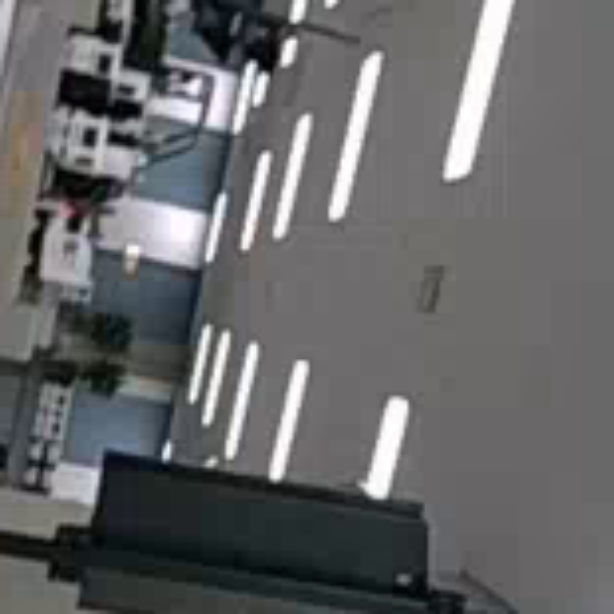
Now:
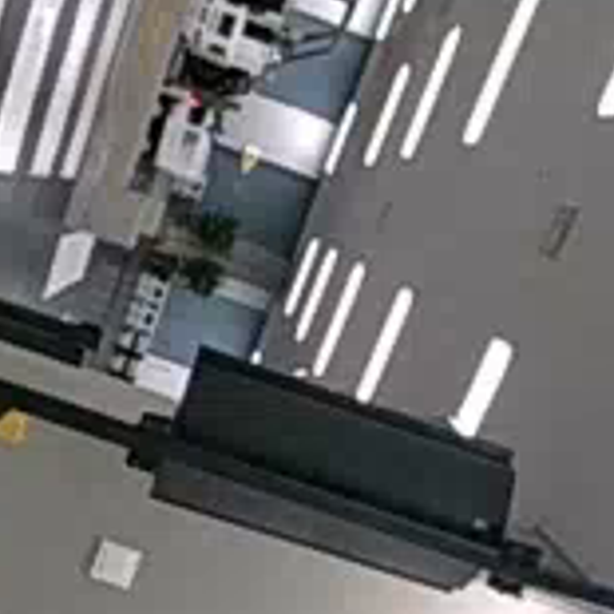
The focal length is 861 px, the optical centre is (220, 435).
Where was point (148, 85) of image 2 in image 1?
[22, 203]
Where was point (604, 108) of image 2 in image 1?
[449, 173]
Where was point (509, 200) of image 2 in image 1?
[380, 266]
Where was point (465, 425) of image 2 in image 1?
[375, 487]
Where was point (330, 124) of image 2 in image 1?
[204, 216]
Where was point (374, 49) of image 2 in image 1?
[233, 142]
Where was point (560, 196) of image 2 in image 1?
[426, 257]
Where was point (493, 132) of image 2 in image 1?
[355, 206]
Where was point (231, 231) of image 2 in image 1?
[126, 330]
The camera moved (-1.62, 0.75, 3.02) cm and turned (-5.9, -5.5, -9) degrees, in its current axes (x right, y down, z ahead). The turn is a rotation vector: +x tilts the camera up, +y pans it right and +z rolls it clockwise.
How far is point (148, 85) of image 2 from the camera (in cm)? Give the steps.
In image 1: (22, 203)
Lens distortion: small
Corrected for the turn = (22, 203) rotated by (5.9, 5.5, 9) degrees = (148, 87)
Disparity in y = 87 - 85 = 2 px, too small to triangulate
Depth by eye ≈ 660.1 cm
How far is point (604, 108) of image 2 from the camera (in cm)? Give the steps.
In image 1: (449, 173)
Lens distortion: small
Corrected for the turn = (449, 173) rotated by (5.9, 5.5, 9) degrees = (599, 111)
Disparity in x = 599 - 604 = -5 px, too small to triangulate
Depth by eye ≈ 401.9 cm
